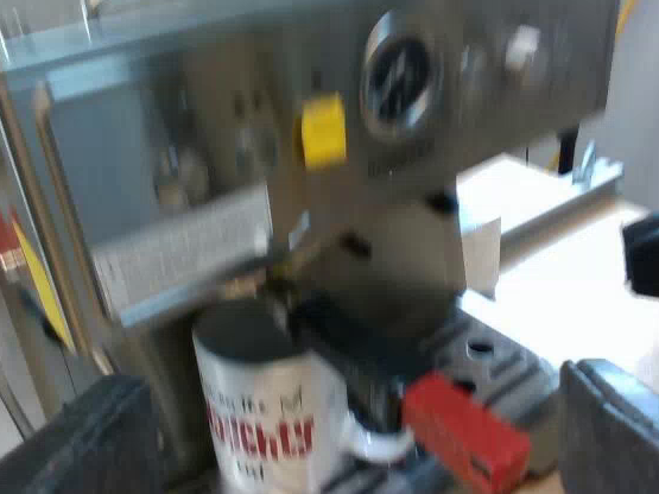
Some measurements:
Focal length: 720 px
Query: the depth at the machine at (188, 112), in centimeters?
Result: 24.0 centimeters
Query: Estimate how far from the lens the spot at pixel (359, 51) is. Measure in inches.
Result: 10.9 inches
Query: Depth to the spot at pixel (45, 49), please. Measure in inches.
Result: 8.2 inches
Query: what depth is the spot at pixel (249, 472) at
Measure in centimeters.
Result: 39.8 centimeters
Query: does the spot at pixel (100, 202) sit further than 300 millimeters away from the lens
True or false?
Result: false
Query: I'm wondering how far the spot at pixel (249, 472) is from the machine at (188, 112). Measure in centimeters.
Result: 23.1 centimeters
